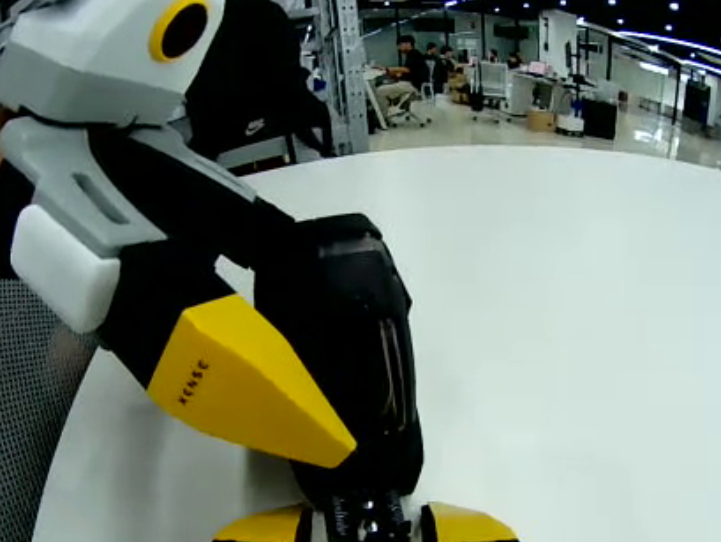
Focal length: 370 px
camera-nearest of the spot at (238, 375) and the case at (349, 323): The spot at (238, 375)
the spot at (519, 516) distance to camera: 106 mm
direct distance the spot at (564, 447)–the case at (349, 323): 110 mm
